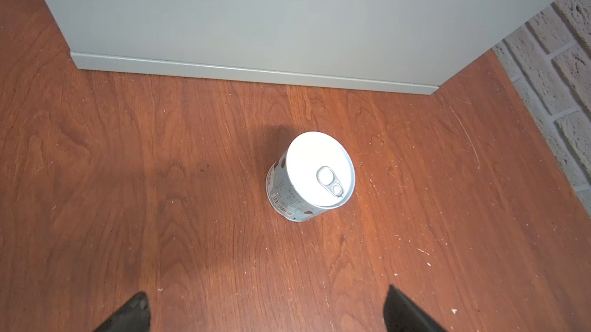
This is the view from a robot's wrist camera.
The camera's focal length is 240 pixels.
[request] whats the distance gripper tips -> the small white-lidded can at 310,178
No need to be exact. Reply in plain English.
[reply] The gap from the gripper tips to the small white-lidded can at 310,178 is around 14 cm.
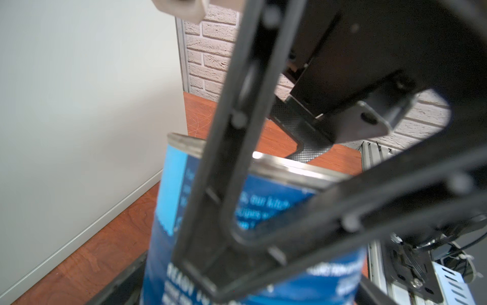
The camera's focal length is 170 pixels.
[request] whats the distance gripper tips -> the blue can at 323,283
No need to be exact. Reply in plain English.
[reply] The gap from the gripper tips to the blue can at 323,283 is around 6 cm.
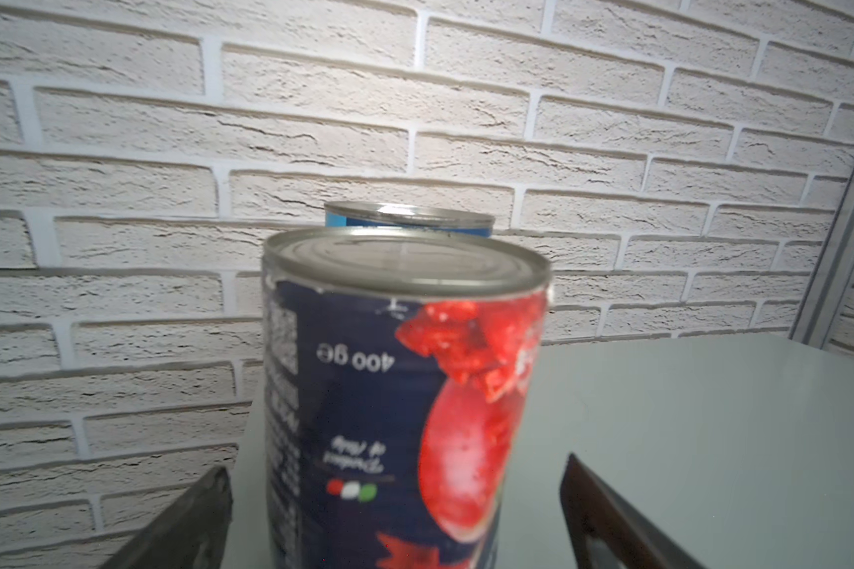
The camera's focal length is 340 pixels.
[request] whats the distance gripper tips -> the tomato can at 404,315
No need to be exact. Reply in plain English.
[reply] The gap from the gripper tips to the tomato can at 404,315 is around 6 cm.
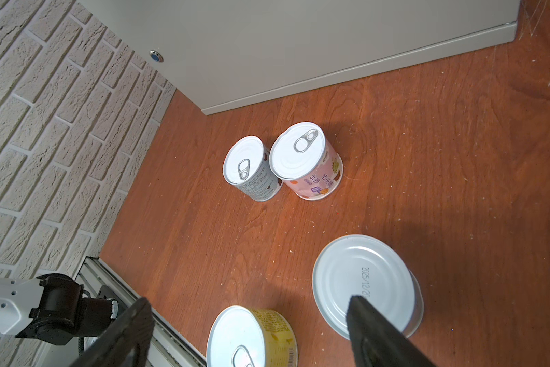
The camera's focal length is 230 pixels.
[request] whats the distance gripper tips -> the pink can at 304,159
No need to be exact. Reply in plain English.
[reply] The gap from the gripper tips to the pink can at 304,159 is around 20 cm.
